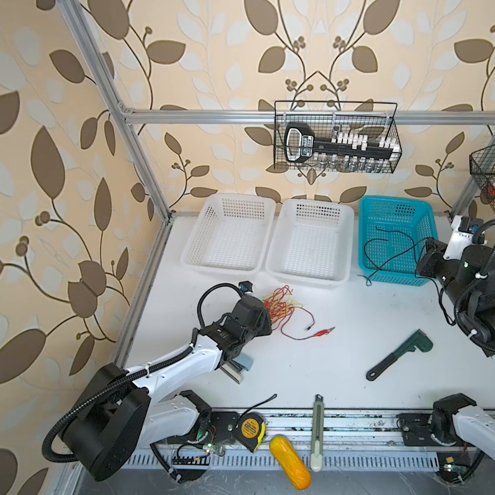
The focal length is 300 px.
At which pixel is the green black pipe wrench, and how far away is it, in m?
(419, 339), 0.884 m
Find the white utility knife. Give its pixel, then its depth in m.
(318, 406), 0.779 m
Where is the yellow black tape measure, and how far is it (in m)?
(250, 428), 0.724 m
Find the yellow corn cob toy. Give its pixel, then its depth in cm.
(289, 459), 68.1 cm
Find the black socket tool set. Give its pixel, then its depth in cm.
(301, 144), 85.5 cm
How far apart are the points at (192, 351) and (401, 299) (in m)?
0.698
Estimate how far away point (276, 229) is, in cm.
104.2
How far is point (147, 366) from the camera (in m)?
0.491
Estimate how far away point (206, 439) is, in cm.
73.2
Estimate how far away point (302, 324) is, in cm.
93.1
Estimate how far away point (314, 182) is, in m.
1.142
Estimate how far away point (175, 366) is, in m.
0.510
